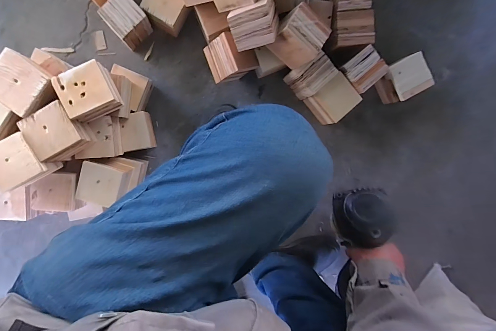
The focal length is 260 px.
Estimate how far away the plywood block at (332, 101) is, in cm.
67.6
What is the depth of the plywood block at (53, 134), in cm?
52.9
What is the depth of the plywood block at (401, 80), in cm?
66.6
